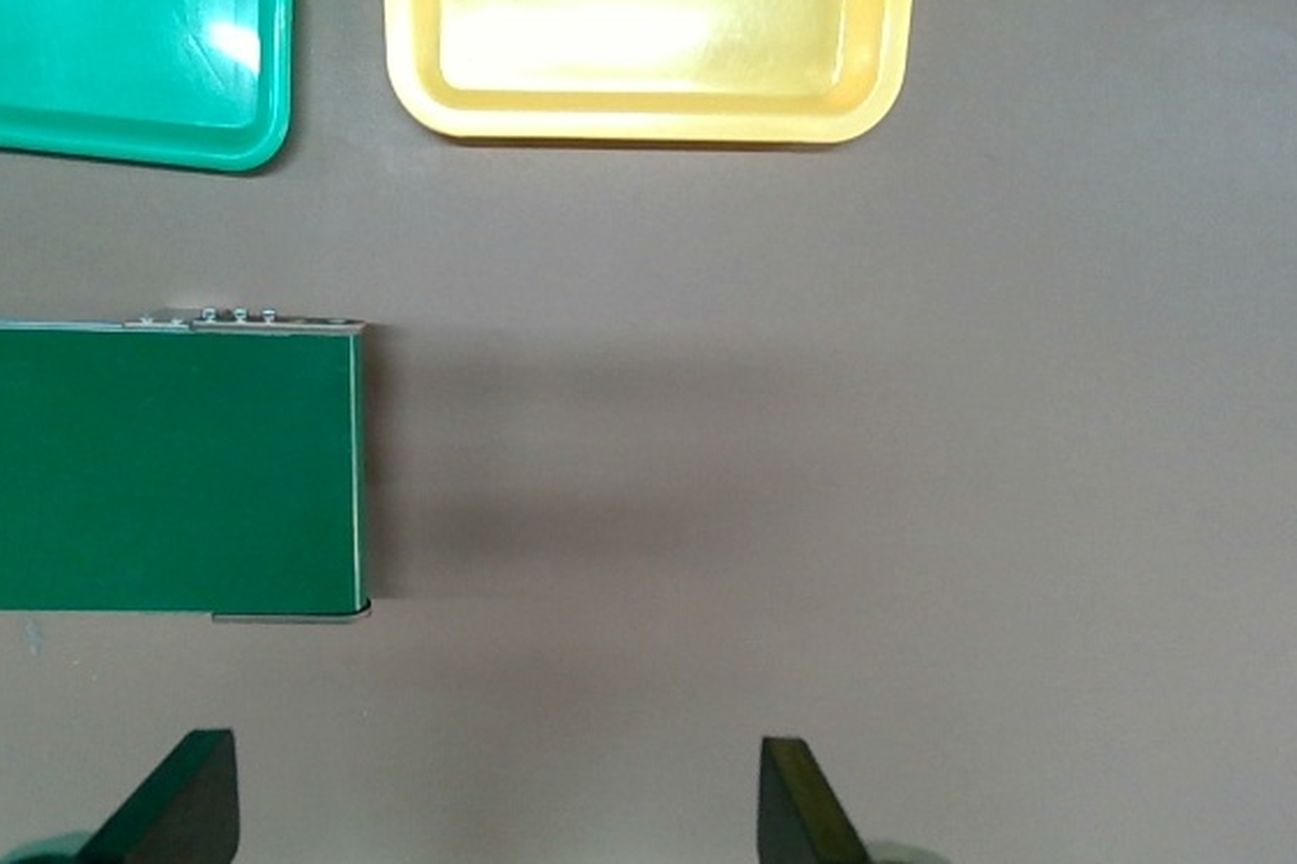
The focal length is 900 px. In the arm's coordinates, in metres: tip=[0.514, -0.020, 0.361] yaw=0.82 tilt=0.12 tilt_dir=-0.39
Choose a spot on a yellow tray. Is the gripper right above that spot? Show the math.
Yellow tray: pixel (694, 10)
Where the gripper would land: (512, 394)
Error right in the picture ≈ 0.102 m
Error up in the picture ≈ 0.204 m
Picture right, in the arm's axes = (cos(yaw), sin(yaw)) = (cos(0.82), sin(0.82)) = (0.682, 0.731)
Picture up, in the arm's axes = (-sin(yaw), cos(yaw)) = (-0.731, 0.682)
Move = error right · picture right + error up · picture up = 0.102 · (0.682, 0.731) + 0.204 · (-0.731, 0.682) = (-0.080, 0.214) m
Target = tip + move = (0.514, -0.020) + (-0.080, 0.214) = (0.434, 0.194) m
Distance to move = √((-0.080)² + 0.214²) = 0.228 m
Lined up (within 0.02 m)? 0.228 ≥ 0.02, so no
